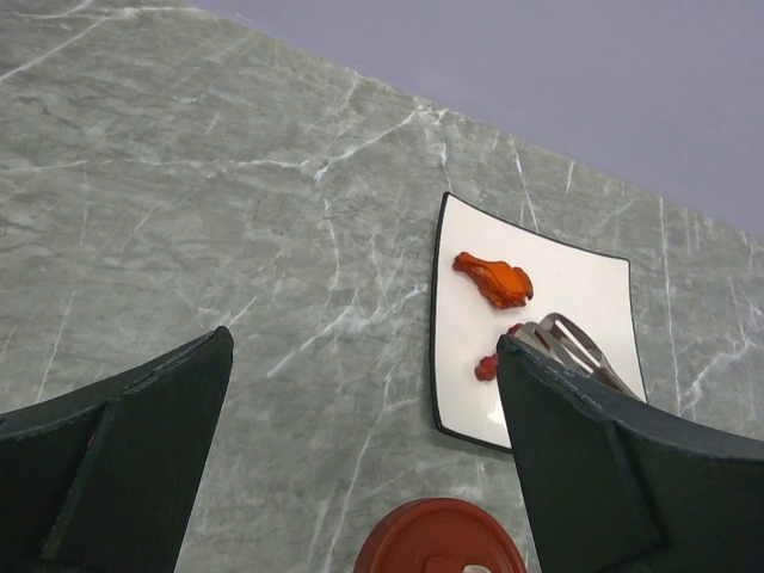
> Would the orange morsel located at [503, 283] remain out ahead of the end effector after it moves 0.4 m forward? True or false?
false
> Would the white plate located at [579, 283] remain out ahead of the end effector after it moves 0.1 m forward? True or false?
true
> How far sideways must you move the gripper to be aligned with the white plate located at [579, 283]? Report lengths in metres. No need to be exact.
Probably 0.19 m right.
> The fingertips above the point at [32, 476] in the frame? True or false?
True.
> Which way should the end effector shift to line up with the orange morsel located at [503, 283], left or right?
For the orange morsel located at [503, 283], it's right.
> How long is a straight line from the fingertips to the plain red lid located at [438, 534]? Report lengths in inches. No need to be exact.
8 in in a straight line.
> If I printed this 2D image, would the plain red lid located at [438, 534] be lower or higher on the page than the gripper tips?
In the 2D image, the plain red lid located at [438, 534] appears lower than the gripper tips.
